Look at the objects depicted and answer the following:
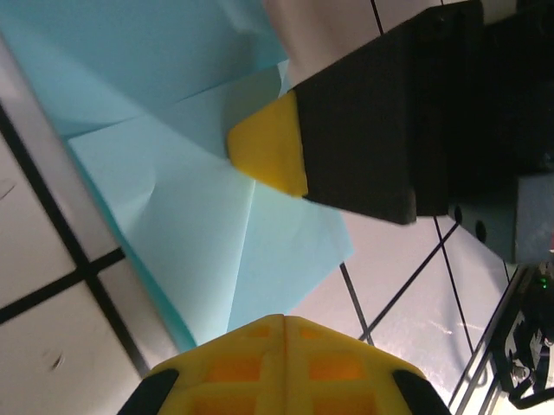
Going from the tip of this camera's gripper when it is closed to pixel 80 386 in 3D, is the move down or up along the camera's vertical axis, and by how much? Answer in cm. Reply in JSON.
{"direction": "down", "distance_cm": 1.7}

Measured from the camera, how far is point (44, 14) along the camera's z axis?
0.098m

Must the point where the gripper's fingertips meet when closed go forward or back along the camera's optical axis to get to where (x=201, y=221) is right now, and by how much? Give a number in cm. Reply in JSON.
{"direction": "forward", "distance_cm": 3.2}

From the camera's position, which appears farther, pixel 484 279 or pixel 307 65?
pixel 484 279

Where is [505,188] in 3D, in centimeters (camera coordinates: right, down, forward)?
(5.7, -0.5, 8.4)

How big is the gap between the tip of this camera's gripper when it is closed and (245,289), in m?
0.045

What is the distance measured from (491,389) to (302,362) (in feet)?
0.996

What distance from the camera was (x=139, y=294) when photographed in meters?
0.111

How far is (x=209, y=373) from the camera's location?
69 mm

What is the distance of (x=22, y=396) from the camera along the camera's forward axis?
90 mm

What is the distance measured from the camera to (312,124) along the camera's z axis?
10.3 cm

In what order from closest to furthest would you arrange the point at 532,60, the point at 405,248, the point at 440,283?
the point at 532,60, the point at 405,248, the point at 440,283

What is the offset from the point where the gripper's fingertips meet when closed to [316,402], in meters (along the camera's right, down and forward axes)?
(0.005, -0.002, -0.037)

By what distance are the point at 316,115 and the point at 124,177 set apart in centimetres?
6.4

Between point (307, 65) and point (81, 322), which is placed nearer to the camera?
point (81, 322)

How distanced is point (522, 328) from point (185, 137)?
0.350 meters

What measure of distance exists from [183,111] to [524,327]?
35.9cm

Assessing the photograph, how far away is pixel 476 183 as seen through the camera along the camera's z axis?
0.099m

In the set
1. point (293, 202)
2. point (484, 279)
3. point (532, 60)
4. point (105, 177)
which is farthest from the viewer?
point (484, 279)

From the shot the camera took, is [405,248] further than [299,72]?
Yes

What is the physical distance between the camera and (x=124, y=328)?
107mm

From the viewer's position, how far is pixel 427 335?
0.222 m

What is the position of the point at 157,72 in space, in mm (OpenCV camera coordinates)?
(-41, -48, 118)

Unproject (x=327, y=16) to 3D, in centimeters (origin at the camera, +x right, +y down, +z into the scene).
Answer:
(2.7, -10.0, 17.7)

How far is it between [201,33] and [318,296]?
0.123 m

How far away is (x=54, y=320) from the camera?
0.313 ft

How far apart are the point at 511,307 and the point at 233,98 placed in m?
0.324
